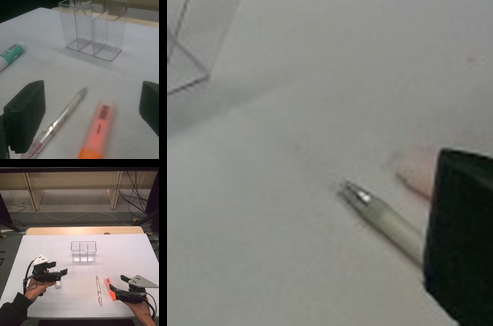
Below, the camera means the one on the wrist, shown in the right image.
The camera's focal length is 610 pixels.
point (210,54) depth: 302 mm
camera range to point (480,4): 516 mm
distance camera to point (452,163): 98 mm
